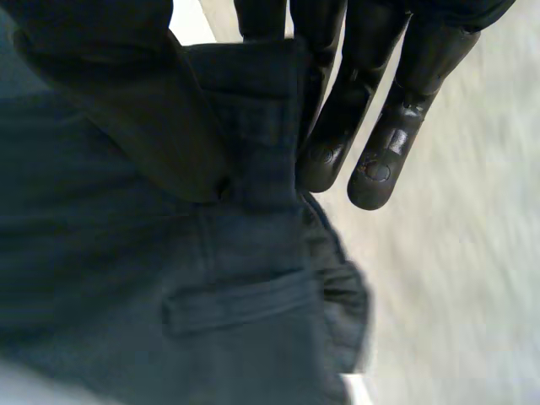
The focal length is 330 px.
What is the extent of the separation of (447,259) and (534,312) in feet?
0.46

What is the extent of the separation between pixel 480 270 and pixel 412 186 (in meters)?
0.18

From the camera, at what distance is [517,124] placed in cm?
53.2

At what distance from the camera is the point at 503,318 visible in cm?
53.3

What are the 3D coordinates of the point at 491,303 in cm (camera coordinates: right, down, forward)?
(36.8, 17.0, 54.0)

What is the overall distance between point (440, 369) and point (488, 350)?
84 mm

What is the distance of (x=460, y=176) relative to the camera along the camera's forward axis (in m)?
0.56

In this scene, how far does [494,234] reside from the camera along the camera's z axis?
21.31 inches

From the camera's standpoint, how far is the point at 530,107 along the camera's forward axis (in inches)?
20.70

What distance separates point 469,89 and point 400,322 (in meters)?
0.42

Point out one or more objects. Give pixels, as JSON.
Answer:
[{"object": "garment", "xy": [170, 295]}]

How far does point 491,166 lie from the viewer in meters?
0.55

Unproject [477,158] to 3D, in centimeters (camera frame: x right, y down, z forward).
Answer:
(35.4, -7.0, 55.5)

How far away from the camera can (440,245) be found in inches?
22.64

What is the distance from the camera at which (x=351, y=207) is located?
2.100 ft
